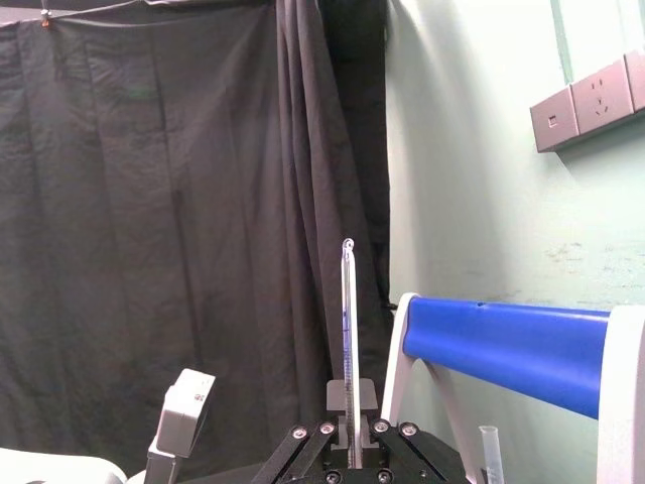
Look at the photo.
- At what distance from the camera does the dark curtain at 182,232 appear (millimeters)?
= 1164
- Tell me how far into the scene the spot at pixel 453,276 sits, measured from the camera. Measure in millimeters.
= 1079
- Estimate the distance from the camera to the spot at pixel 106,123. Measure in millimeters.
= 1159
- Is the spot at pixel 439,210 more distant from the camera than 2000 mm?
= no
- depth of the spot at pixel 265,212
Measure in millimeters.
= 1159
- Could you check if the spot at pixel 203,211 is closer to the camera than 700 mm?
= no
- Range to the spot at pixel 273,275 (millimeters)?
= 1139
